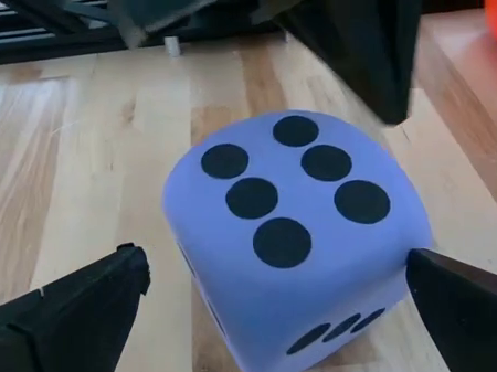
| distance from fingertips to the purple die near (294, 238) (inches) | 0.4 |
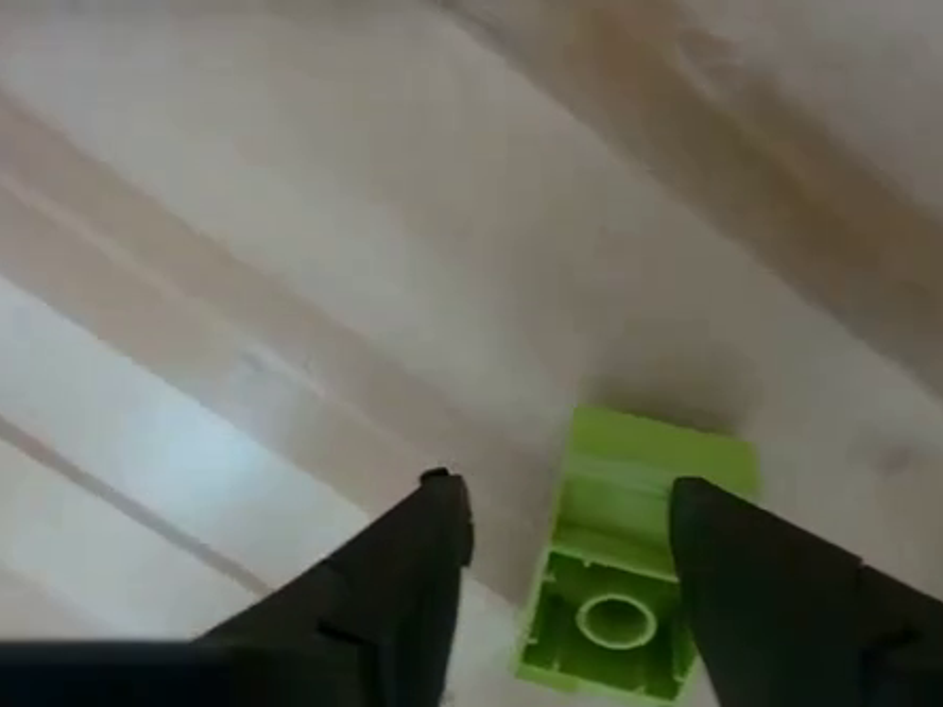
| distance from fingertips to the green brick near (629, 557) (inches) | 0.6 |
